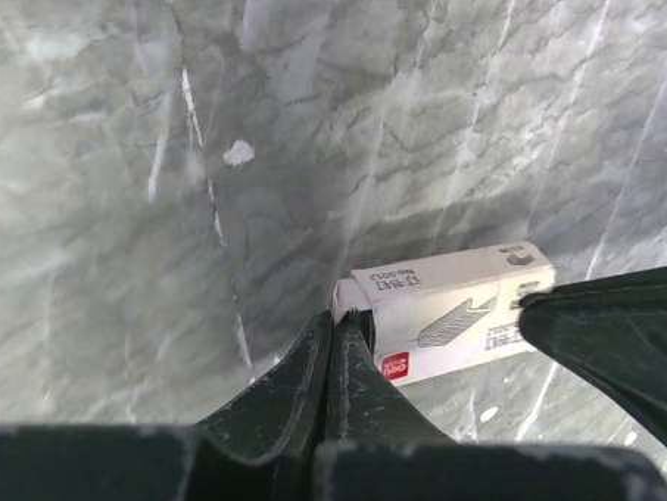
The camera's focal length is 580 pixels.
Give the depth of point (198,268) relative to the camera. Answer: 14.5 centimetres from the camera.
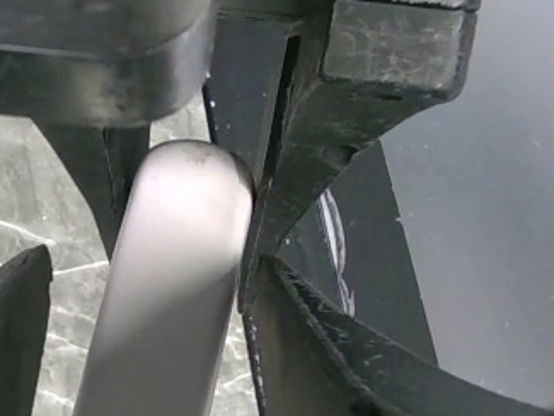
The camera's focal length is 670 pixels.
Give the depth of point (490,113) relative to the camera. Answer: 50.9 centimetres from the camera.
